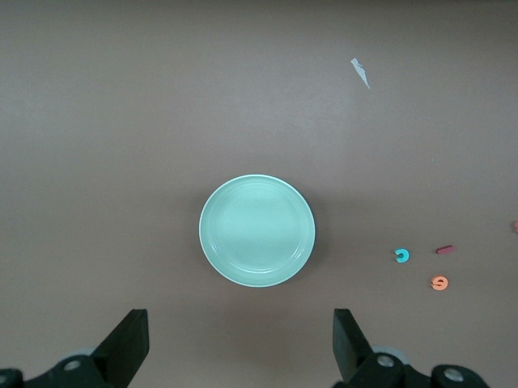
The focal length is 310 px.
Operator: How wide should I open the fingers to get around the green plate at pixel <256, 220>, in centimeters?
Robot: About 19.6 centimeters.
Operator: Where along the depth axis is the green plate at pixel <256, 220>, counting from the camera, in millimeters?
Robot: About 549 millimeters.
